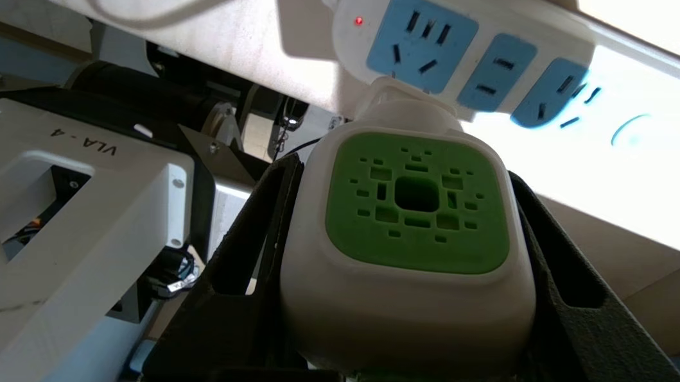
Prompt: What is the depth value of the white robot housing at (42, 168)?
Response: The white robot housing at (42, 168) sits about 40.1 cm away.

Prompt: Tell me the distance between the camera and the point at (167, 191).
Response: 42.1 cm from the camera.

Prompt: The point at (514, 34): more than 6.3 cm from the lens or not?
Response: Yes.

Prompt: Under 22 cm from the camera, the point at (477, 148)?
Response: Yes.

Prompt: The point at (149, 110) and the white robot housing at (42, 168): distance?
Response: Best guess: 11.6 cm.

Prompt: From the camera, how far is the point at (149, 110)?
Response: Close to 46.1 cm.

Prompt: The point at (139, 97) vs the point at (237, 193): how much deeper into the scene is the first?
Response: Looks like 6.3 cm.

